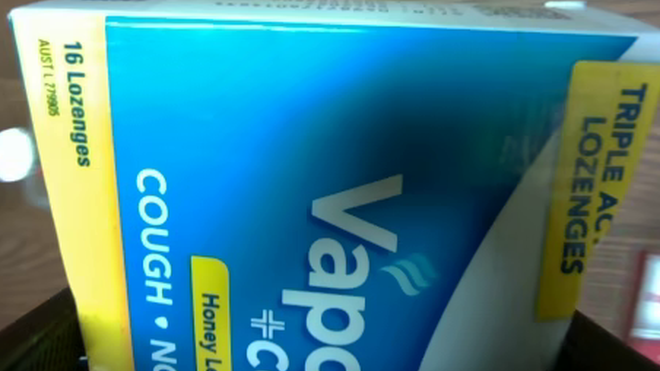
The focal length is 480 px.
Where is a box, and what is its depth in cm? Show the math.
Position in the image: (340, 167)
Edges: (47, 186), (627, 186)
Size in pixels = 627 - 47 = 580 px
Actual size ≈ 7.7 cm
Distance = focal length * actual size / size in pixels = 480 * 7.7 / 580 = 6.4 cm
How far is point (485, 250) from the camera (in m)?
0.062
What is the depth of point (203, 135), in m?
0.061
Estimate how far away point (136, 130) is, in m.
0.062
